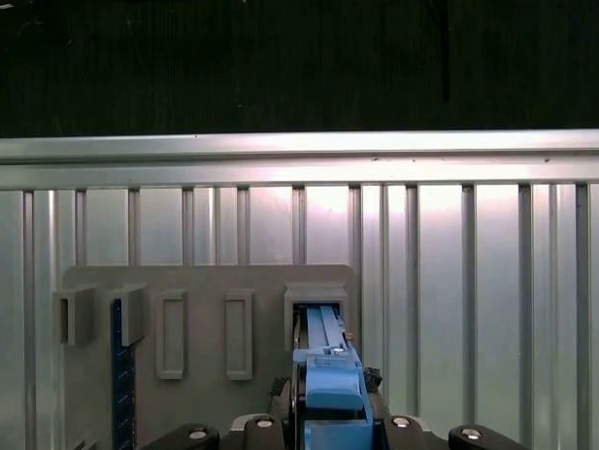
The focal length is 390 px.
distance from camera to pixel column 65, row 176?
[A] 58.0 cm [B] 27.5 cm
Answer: B
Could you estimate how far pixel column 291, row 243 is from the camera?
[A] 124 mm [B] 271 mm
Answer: B
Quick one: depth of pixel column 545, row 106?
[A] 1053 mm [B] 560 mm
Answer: A
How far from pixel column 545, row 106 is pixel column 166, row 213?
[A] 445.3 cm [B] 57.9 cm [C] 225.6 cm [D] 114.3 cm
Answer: D
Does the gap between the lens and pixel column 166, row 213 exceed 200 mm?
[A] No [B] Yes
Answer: B
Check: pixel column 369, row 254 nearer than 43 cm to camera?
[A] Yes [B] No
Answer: A
